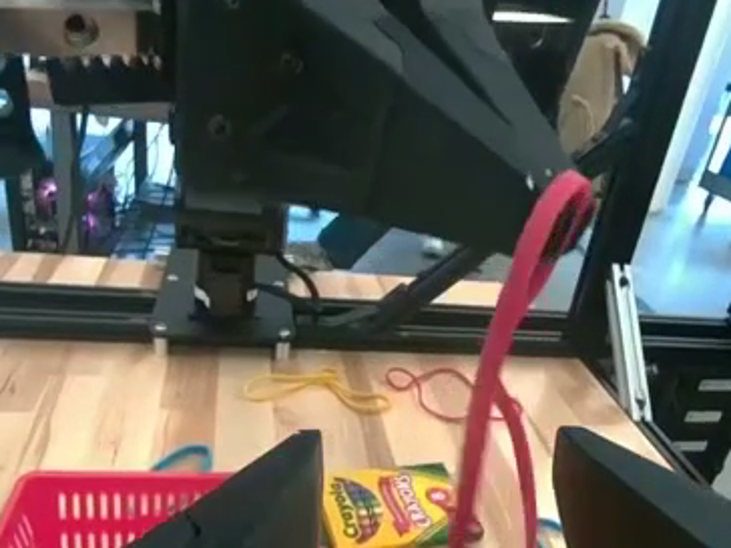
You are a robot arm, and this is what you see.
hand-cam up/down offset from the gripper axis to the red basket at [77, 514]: Down 15.2 cm
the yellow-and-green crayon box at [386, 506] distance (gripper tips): 32.9 cm
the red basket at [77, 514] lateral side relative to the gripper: Left
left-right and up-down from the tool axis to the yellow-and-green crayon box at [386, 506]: Left 1.2 cm, down 19.1 cm
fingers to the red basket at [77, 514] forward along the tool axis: 20.2 cm
